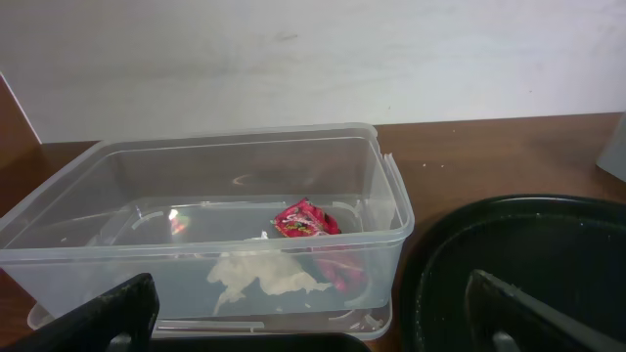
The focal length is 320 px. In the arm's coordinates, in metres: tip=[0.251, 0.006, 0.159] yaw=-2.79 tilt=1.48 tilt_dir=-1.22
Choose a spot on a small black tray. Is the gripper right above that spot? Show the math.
Small black tray: at (542, 240)
Where the gripper would land: below the image
Offset right in the image ≈ 0.238 m
Offset up in the image ≈ 0.187 m
Image right, in the arm's axes = (cos(yaw), sin(yaw)) = (cos(-2.79), sin(-2.79)) = (-0.939, -0.344)
Image up, in the arm's axes = (-sin(yaw), cos(yaw)) = (0.344, -0.939)
Move = offset right × image right + offset up × image up = 0.238 × (-0.939, -0.344) + 0.187 × (0.344, -0.939) = (-0.159, -0.257) m
New position = tip + move = (0.251, 0.006) + (-0.159, -0.257) = (0.092, -0.251) m
Distance to move = √((-0.159)² + (-0.257)²) = 0.302 m
Lined up (within 0.02 m)? 0.302 ≥ 0.02, so no
